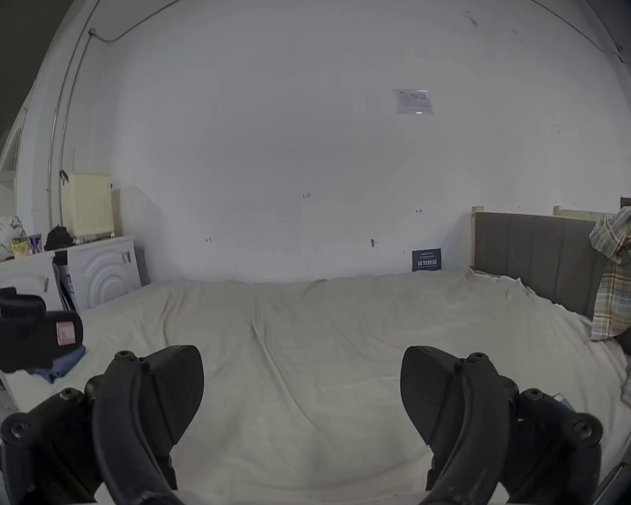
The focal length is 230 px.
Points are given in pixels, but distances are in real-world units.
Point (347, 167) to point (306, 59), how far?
747 mm

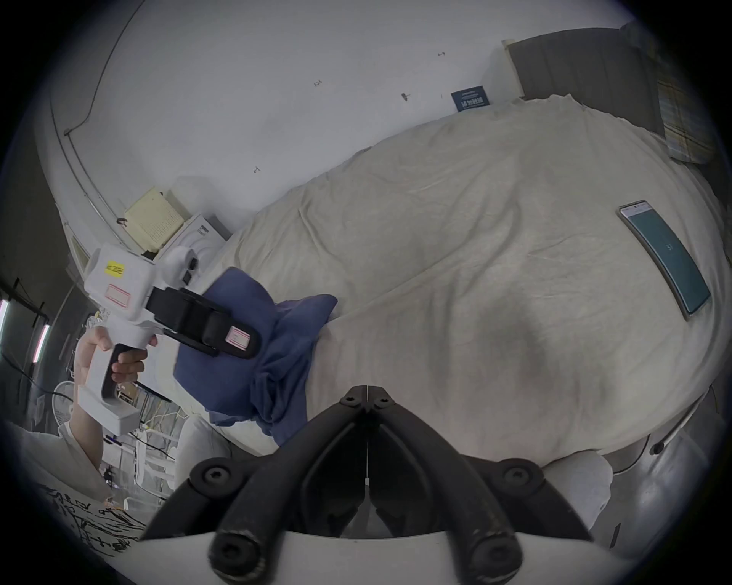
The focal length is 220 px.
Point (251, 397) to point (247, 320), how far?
85 mm

